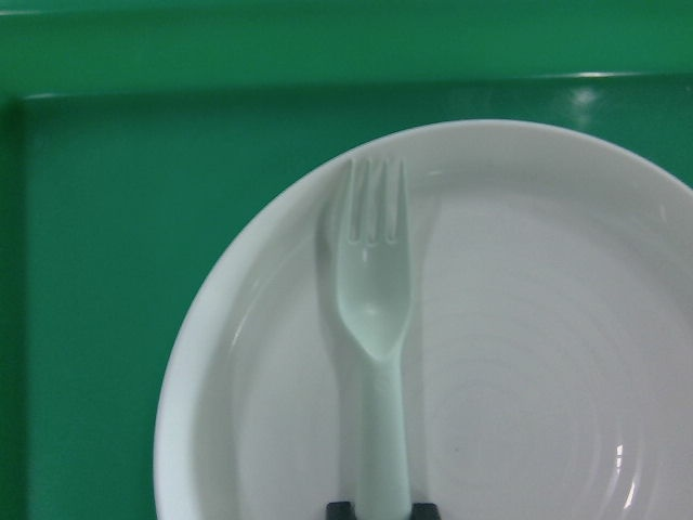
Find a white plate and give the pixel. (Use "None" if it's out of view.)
[541, 359]
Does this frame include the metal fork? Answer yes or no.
No
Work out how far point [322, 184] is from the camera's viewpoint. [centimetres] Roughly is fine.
15 cm
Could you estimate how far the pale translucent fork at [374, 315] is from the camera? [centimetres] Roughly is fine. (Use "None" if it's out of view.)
15 cm
